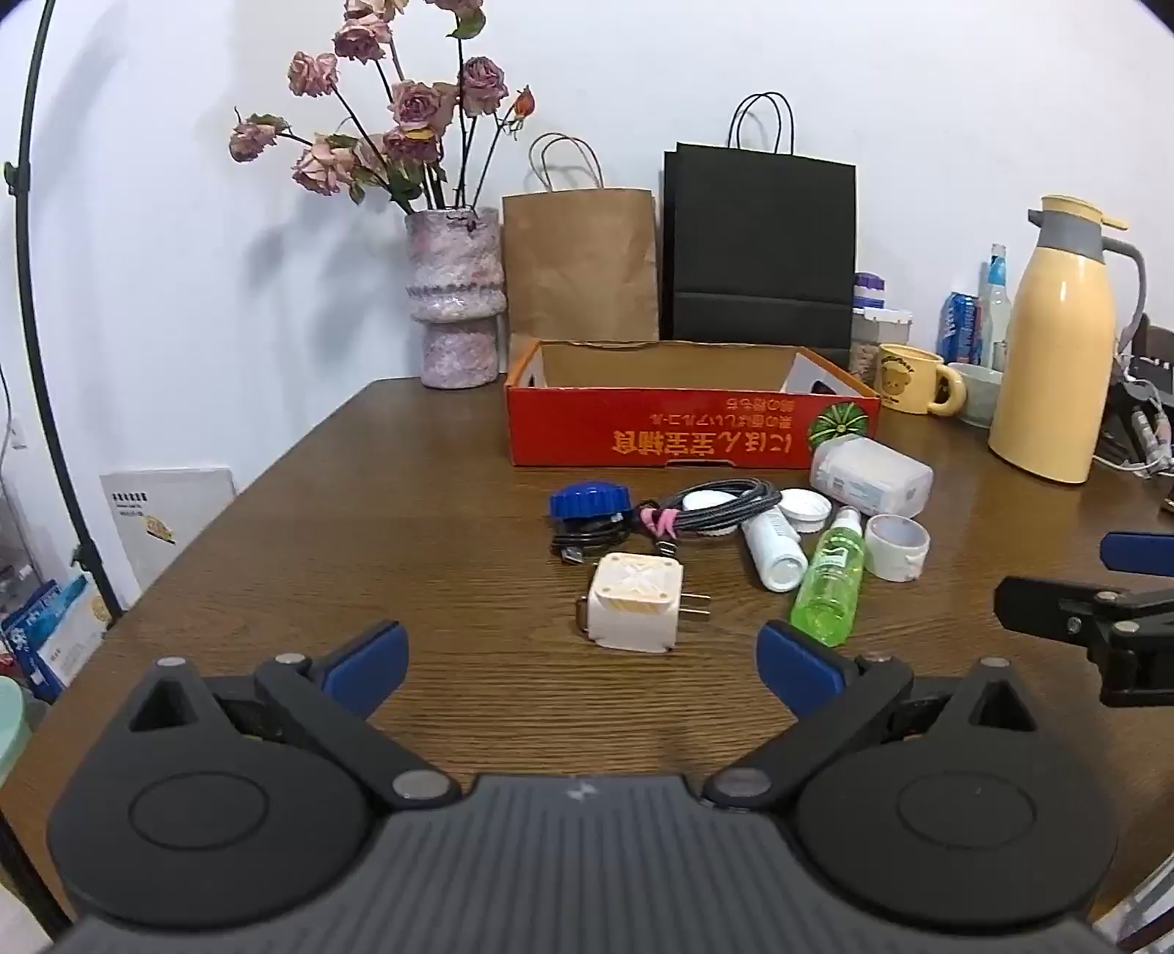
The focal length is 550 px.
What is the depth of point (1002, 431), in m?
0.491
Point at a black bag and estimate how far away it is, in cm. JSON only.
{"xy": [760, 230], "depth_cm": 62.9}
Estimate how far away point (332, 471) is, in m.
0.477
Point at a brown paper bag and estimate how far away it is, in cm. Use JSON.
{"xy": [580, 249], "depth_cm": 68.8}
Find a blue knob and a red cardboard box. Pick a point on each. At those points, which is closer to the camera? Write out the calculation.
Blue knob: at (596, 498), depth ≈ 34.9 cm
Red cardboard box: at (585, 405), depth ≈ 44.4 cm
Comparison: 34.9 < 44.4
Answer: blue knob
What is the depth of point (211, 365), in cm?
80.3
